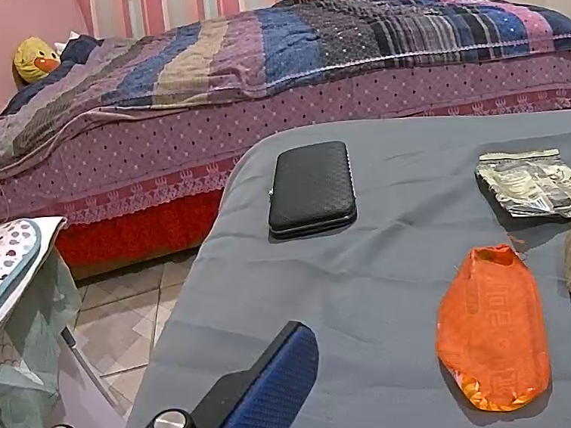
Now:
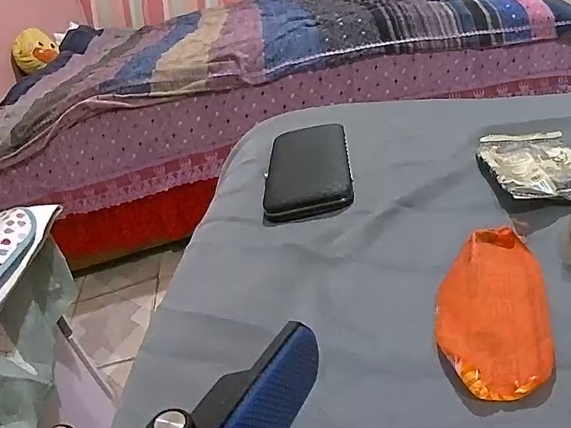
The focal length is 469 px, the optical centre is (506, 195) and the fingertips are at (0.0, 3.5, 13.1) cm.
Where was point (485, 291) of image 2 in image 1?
[485, 306]
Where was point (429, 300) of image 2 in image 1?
[431, 315]
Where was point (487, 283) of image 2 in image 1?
[486, 298]
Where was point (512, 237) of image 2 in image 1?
[510, 254]
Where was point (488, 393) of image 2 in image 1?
[487, 404]
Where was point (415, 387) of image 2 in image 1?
[417, 395]
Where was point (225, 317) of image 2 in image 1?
[232, 331]
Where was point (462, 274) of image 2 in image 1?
[462, 290]
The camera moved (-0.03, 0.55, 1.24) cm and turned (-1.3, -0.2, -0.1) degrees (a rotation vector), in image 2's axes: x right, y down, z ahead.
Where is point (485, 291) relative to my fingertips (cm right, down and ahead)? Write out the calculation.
Same point in image 1: (485, 306)
Lens distortion: small
Corrected for the turn = (485, 306) rotated by (1.3, 0.2, 0.1) degrees = (487, 295)
Disparity in y = 295 − 291 = 4 px, too small to triangulate
Estimated depth ≈ 27.8 cm
Right of the camera = (x − centre x) × depth ÷ focal length = (485 − 506) × 27.8 ÷ 469 = -1.2 cm
Down from the camera = (y − centre y) × depth ÷ focal length = (291 − 195) × 27.8 ÷ 469 = 5.7 cm
Offset = (right, down, depth) − fingertips = (-1.2, 5.7, 27.8) − (0.0, 3.5, 13.1) = (-1.2, 2.2, 14.7) cm
Is that point where the fingertips would close? no
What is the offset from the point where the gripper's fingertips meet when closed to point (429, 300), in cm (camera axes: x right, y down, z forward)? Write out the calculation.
Same point in image 1: (431, 315)
Lens distortion: small
Corrected for the turn = (431, 315) rotated by (1.3, 0.2, 0.1) degrees = (433, 304)
Disparity in x = 433 − 429 = 4 px, too small to triangulate
Estimated depth ≈ 28.6 cm
Right of the camera ≈ -4.8 cm
Down from the camera ≈ 6.6 cm
Offset = (right, down, depth) − fingertips = (-4.8, 6.6, 28.6) − (0.0, 3.5, 13.1) = (-4.8, 3.1, 15.5) cm
Is that point where the fingertips would close? no
